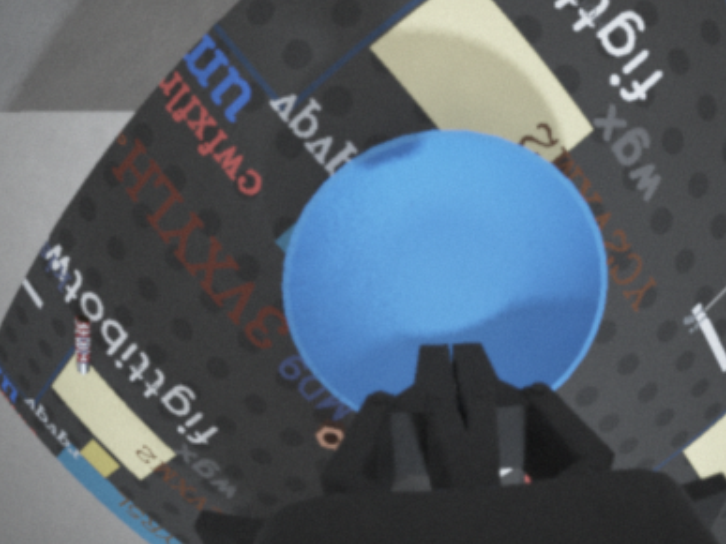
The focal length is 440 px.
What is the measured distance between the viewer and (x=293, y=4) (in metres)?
0.189

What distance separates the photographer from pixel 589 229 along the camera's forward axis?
172 millimetres

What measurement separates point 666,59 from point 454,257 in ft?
0.520

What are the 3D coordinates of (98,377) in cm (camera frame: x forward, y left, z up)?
(28.0, 19.4, -8.2)

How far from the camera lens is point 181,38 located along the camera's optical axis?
731 mm

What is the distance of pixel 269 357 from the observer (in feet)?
0.827

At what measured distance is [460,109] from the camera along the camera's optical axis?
0.197 m

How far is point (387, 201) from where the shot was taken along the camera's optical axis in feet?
0.676

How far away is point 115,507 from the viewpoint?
0.333m

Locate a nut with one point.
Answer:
(331, 438)

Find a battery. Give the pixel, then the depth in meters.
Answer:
(83,344), 0.261 meters

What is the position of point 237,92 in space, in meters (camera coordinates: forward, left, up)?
(0.206, 0.066, 0.089)

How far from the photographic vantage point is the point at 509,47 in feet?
0.603

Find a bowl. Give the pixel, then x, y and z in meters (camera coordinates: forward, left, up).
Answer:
(443, 265), at (0.218, -0.040, 0.003)
